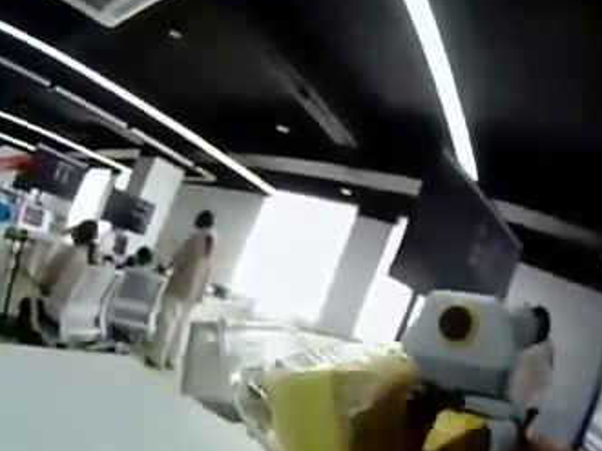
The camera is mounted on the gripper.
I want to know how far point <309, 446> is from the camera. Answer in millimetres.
~100 mm
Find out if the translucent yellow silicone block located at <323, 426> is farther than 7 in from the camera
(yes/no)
no
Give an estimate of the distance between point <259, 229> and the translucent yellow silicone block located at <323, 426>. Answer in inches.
~166.4 in
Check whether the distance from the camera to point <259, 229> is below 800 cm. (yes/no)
yes
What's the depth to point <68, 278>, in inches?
~81.2 in
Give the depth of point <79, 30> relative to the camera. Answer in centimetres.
~283.6 cm
